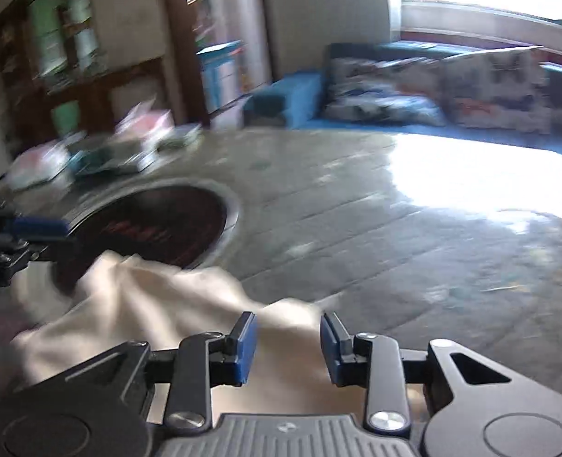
relative depth the point at (407, 178) wrt the point at (131, 278) (centimeters): 12
deeper of the point at (129, 5) and the point at (62, 112): point at (62, 112)
the point at (72, 168) distance to camera (centimeters): 53
